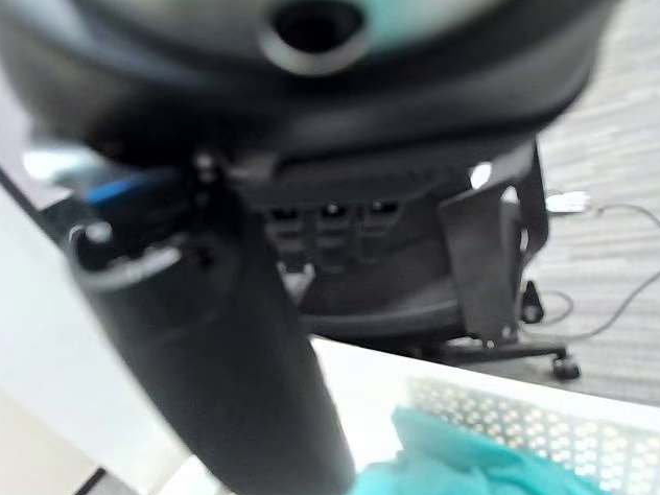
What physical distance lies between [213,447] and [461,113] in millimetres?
86

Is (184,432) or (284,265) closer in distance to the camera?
(184,432)

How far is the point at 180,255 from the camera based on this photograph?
2.18 inches

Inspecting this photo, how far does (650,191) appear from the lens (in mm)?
1014

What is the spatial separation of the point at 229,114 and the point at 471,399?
247 millimetres

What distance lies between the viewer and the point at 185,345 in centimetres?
5.9

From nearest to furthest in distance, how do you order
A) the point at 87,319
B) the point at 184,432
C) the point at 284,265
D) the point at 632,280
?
1. the point at 184,432
2. the point at 284,265
3. the point at 87,319
4. the point at 632,280

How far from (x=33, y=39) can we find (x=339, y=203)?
60 mm

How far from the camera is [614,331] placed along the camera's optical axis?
0.732 m

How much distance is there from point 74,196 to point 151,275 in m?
0.250

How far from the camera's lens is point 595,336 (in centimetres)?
74.4

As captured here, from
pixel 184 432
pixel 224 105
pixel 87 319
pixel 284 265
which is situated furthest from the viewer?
pixel 87 319

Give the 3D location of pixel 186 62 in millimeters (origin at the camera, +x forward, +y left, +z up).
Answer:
(52, 23, 30)

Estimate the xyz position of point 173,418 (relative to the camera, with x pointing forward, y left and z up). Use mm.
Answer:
(68, 34, -38)

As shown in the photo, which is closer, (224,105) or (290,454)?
(224,105)

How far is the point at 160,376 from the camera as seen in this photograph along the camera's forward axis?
6.0cm

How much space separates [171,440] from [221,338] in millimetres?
292

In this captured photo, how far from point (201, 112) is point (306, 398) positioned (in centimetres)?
6.8

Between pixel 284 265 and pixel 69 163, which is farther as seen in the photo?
pixel 284 265

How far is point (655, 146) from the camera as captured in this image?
118.0 cm

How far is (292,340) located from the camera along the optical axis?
0.074 meters

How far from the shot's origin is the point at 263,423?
0.244ft

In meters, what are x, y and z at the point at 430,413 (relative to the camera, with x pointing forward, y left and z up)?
(0.247, -0.080, -0.132)
